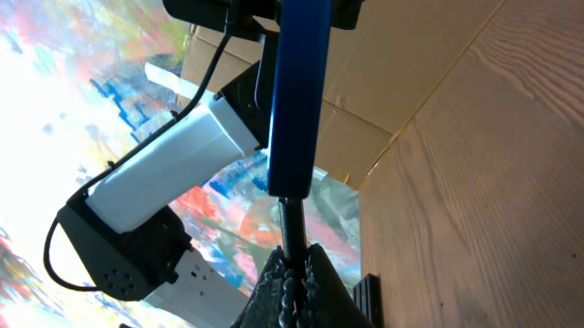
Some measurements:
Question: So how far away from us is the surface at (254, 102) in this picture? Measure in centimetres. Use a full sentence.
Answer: In this image, the depth of the surface at (254, 102) is roughly 22 cm.

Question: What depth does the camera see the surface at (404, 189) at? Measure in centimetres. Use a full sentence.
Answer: The surface at (404, 189) appears at a camera distance of 63 cm.

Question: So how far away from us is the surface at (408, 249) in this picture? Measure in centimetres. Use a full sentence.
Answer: Seen from the camera, the surface at (408, 249) lies at a depth of 52 cm.

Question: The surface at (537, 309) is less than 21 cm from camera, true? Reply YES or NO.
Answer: NO

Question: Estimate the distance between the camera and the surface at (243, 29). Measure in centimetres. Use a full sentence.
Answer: The camera is separated from the surface at (243, 29) by 22 cm.

